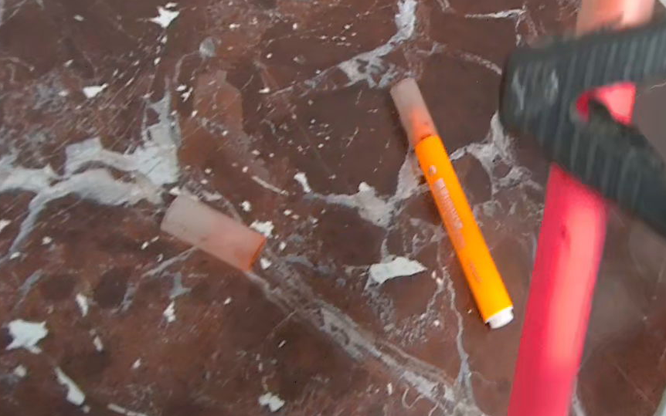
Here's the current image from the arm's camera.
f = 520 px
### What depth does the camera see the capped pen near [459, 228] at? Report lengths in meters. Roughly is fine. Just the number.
0.26

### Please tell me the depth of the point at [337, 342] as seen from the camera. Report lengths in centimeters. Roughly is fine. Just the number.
23

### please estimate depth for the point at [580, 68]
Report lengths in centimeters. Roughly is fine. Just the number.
9

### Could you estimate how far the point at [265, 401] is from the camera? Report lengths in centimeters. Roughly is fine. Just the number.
22

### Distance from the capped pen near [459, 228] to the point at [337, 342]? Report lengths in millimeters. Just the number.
77

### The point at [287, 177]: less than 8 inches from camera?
nope

